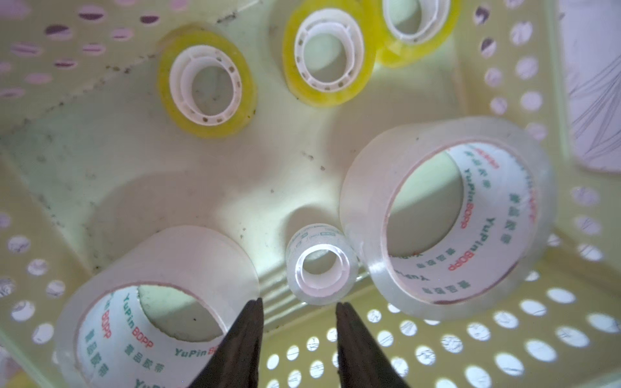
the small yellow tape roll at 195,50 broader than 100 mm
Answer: no
